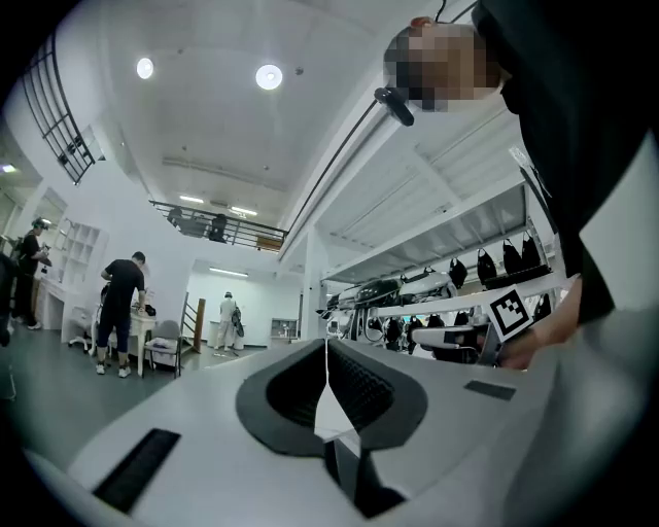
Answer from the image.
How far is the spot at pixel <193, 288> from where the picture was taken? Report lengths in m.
3.899 m

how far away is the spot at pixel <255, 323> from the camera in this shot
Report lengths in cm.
462.2 cm

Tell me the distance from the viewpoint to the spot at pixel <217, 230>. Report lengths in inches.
156.4 in

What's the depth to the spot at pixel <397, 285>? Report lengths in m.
1.060 m

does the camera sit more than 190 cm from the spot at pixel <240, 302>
Yes

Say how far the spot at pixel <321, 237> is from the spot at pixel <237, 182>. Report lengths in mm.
5509 mm

